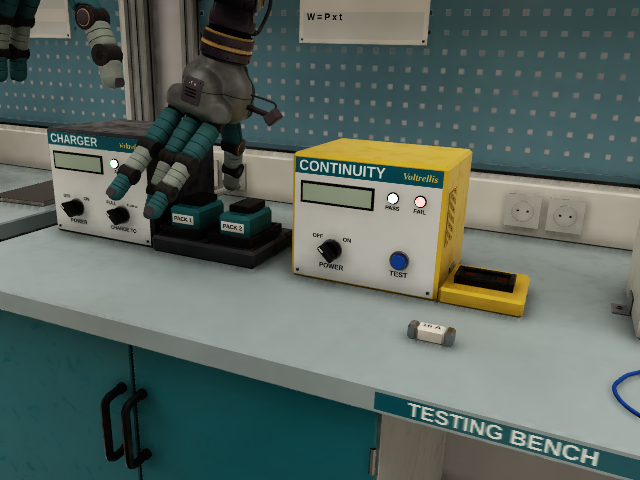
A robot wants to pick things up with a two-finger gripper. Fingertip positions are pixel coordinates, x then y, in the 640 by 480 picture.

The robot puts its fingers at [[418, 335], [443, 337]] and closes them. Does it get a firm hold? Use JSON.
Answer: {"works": false, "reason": "too_narrow"}

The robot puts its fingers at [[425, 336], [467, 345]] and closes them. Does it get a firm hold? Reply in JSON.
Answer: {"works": false, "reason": "finger_hits_object"}

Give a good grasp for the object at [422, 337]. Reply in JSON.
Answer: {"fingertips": [[398, 331], [463, 345]]}

